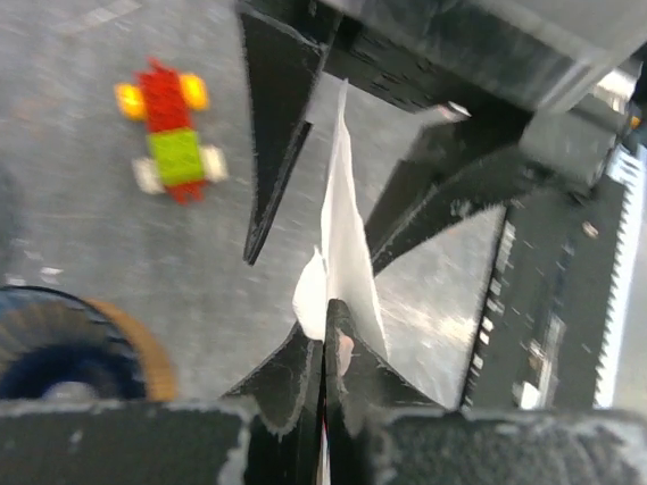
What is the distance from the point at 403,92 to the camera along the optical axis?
16.7cm

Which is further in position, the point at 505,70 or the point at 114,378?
the point at 114,378

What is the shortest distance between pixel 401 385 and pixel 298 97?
0.08 metres

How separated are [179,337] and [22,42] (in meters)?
0.27

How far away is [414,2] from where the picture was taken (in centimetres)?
9.2

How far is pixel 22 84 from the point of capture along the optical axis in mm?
394

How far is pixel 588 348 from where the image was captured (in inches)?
16.77

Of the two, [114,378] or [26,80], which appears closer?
[114,378]

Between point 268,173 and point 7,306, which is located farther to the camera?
point 7,306

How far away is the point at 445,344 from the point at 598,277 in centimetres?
16.5

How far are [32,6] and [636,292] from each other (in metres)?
0.59

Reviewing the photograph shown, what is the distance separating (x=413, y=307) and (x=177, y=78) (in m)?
0.26

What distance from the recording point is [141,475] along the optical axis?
31mm

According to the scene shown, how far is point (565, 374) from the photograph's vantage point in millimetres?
417

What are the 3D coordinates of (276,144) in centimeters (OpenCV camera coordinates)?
(-1.3, -2.8, 14.4)

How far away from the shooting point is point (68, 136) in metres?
0.39

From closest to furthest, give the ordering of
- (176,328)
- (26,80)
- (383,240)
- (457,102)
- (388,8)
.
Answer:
1. (388,8)
2. (457,102)
3. (383,240)
4. (176,328)
5. (26,80)

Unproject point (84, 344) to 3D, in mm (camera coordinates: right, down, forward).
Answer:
(-102, 44, 211)

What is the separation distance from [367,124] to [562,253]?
8.38 inches

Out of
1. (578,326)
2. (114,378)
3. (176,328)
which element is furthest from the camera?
(578,326)

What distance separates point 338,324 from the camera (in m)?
0.12

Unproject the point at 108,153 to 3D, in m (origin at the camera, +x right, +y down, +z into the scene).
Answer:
(-0.171, -0.070, 0.394)

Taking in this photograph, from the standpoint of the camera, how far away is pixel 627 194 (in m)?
0.47
